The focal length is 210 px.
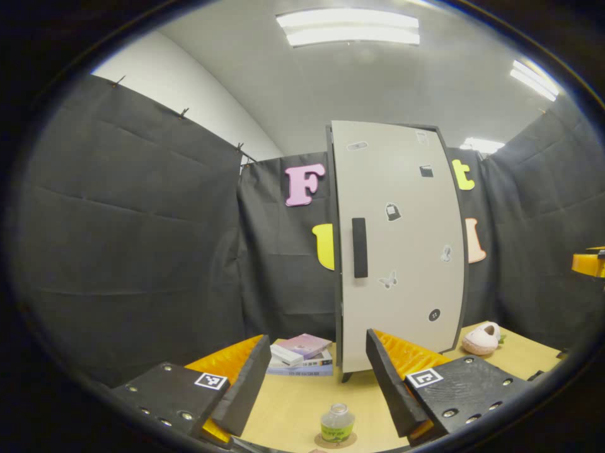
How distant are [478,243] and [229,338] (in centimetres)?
169.0

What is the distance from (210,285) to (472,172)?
1.988m

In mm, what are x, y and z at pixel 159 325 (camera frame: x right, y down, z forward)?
(-663, 509, 640)

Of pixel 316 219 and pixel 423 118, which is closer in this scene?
pixel 316 219

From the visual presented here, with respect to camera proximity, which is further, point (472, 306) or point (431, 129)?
point (472, 306)

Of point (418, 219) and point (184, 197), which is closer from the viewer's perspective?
point (418, 219)

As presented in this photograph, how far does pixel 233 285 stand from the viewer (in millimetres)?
1165

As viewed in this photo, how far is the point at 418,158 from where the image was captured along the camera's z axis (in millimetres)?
481

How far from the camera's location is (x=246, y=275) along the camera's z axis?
47.70 inches

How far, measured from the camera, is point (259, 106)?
2.351 metres

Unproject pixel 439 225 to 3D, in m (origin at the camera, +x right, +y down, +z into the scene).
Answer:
(0.354, -0.004, 0.434)

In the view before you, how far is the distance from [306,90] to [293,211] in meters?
2.036

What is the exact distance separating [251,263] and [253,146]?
2.080 metres

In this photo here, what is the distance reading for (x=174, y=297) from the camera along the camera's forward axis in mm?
775

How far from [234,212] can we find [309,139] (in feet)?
8.430

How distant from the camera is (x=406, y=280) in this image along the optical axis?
421 millimetres

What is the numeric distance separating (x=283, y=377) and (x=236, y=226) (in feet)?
3.483

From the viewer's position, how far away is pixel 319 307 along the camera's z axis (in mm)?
1090

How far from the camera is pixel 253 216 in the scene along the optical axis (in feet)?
4.363

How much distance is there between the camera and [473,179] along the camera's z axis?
1.037 meters

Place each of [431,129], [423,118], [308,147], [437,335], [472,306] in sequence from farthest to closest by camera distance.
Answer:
1. [308,147]
2. [423,118]
3. [472,306]
4. [431,129]
5. [437,335]

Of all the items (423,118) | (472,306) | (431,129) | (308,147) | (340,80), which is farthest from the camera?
(308,147)

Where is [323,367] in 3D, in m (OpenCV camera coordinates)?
(0.073, 0.617, 0.594)
